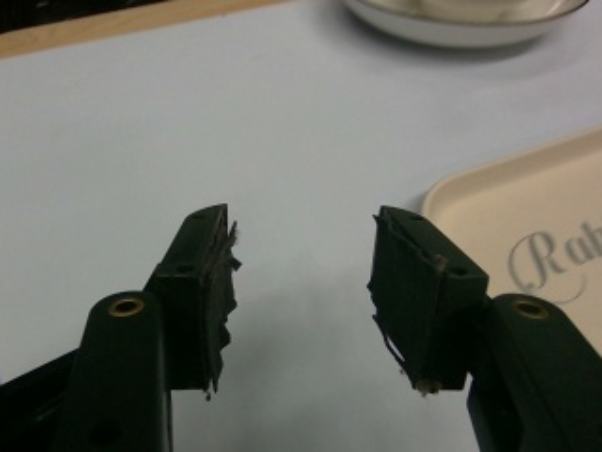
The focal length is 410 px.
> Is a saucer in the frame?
yes
